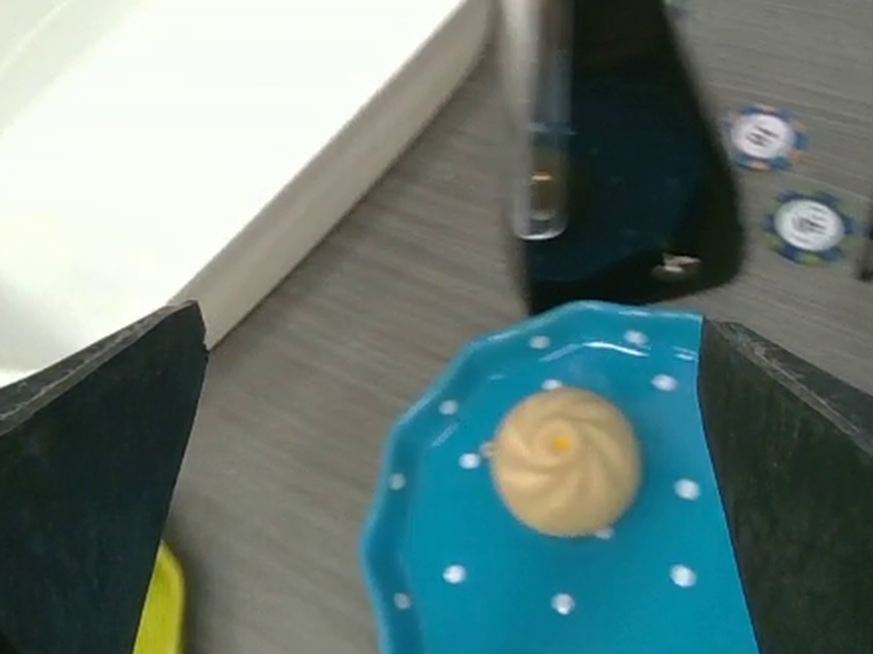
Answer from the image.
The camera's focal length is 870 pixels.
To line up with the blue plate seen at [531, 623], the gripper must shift right.
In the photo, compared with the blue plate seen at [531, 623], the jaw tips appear higher.
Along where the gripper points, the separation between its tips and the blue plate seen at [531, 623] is 1.5 cm.
